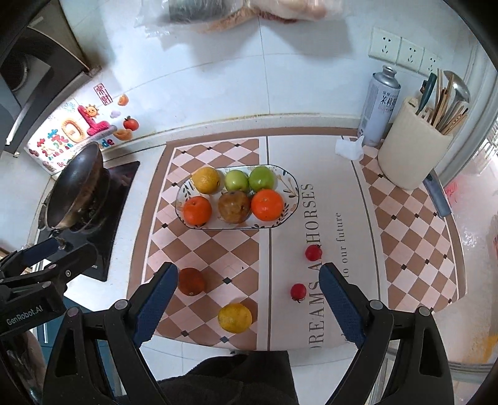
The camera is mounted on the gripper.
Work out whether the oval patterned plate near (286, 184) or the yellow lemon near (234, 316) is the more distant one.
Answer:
The oval patterned plate
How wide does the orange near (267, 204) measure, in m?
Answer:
0.062 m
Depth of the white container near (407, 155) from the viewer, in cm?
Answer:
31.1 cm
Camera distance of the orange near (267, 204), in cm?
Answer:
35.9 cm
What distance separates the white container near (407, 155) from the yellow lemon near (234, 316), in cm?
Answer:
48.9 cm
